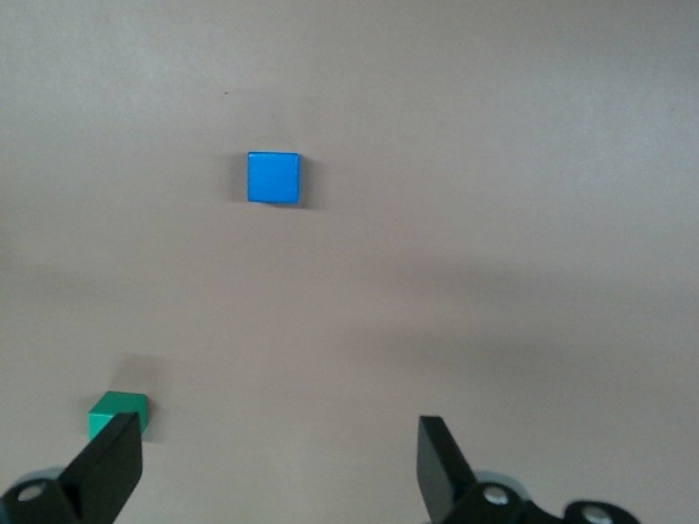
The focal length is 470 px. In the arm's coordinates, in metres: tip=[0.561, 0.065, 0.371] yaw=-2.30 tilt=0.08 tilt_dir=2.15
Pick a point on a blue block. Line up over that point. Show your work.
Blue block: pixel (272, 172)
Where the gripper would land: (309, 243)
Gap right in the image ≈ -0.034 m
Gap up in the image ≈ 0.081 m
Image right, in the arm's axes = (cos(yaw), sin(yaw)) = (cos(-2.30), sin(-2.30)) = (-0.666, -0.746)
Image up, in the arm's axes = (-sin(yaw), cos(yaw)) = (0.746, -0.666)
Move = gap right * image right + gap up * image up = -0.034 * (-0.666, -0.746) + 0.081 * (0.746, -0.666) = (0.083, -0.029) m
New position = tip + move = (0.561, 0.065) + (0.083, -0.029) = (0.644, 0.036) m
Length of the move = sqrt(0.083^2 + (-0.029)^2) = 0.088 m
Lined up already (within 0.02 m)? 0.088 >= 0.02, so no
